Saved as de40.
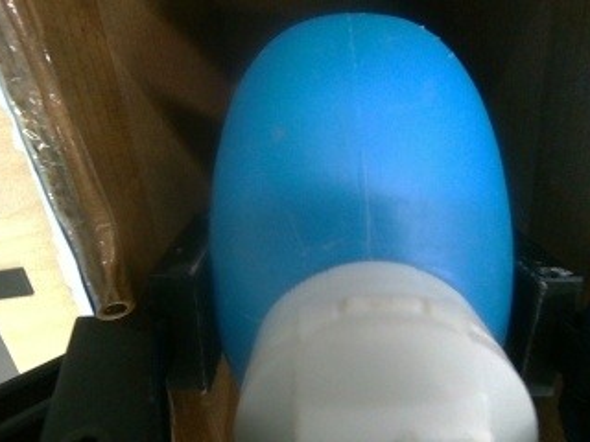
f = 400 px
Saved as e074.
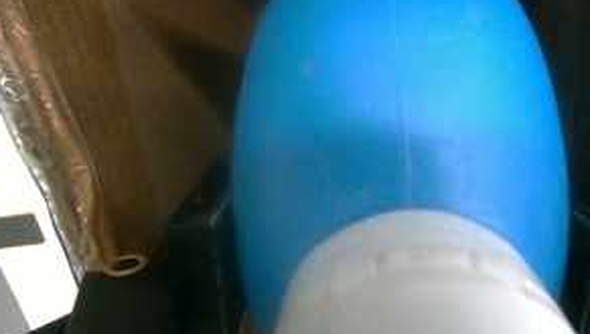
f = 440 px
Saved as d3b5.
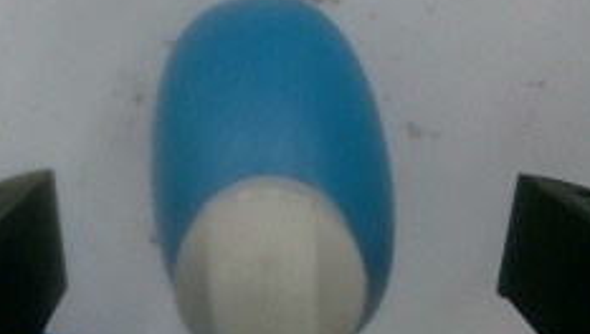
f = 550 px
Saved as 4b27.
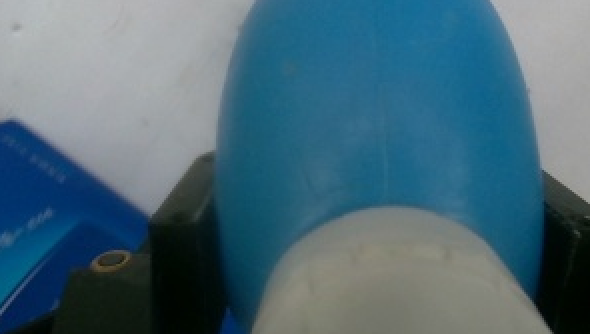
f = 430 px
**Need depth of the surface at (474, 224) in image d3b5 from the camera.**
0.291m.

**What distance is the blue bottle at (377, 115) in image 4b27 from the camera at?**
0.070m.

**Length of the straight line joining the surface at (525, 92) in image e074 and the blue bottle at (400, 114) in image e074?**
0.023m.

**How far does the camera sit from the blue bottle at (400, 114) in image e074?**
0.066m.

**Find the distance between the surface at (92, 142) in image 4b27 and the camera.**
0.316m.

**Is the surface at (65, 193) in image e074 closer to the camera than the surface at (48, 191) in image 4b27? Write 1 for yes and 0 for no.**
1

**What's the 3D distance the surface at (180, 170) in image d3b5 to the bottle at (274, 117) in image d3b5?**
0.022m.

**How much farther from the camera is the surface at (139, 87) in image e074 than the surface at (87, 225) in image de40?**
0.027m.

